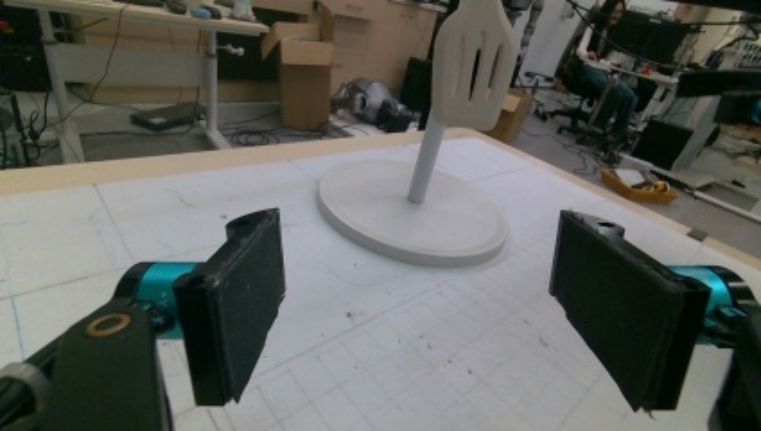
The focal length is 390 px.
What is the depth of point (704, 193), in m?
3.03
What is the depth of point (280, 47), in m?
2.09
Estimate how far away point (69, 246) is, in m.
0.28
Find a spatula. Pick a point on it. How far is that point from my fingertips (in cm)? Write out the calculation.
Where the fingertips would meet: at (416, 237), depth ≈ 11.2 cm
Spatula: at (476, 47), depth ≈ 33.2 cm
Forward = object depth - fingertip depth = 33.2 - 11.2 = 22.0 cm
Right of the fingertips ≈ 7.3 cm
Down from the fingertips ≈ -14.9 cm
Total distance = √(forward² + right² + down²) = √(22.0² + 7.3² + (-14.9)²) = 27.6 cm
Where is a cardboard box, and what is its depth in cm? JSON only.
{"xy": [300, 42], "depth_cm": 209.1}
